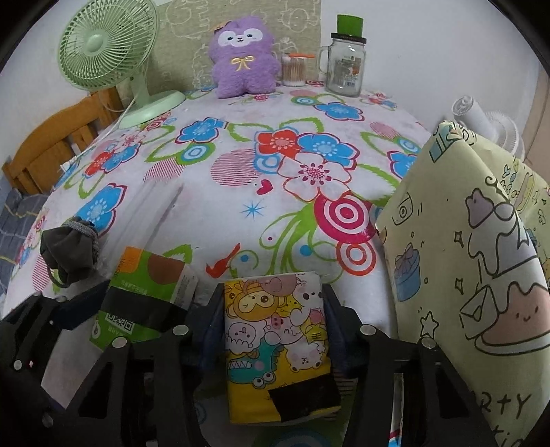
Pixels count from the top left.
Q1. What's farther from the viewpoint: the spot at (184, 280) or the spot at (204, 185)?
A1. Farther: the spot at (204, 185)

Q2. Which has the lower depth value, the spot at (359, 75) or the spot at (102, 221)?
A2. The spot at (102, 221) is closer to the camera.

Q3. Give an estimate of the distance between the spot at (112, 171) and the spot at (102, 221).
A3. roughly 10.3cm

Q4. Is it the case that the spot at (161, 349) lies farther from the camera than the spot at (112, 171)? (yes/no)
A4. no

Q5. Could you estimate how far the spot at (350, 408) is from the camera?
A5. It's roughly 7.7cm from the lens.

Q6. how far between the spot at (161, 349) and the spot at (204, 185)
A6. About 15.6cm, straight-line.

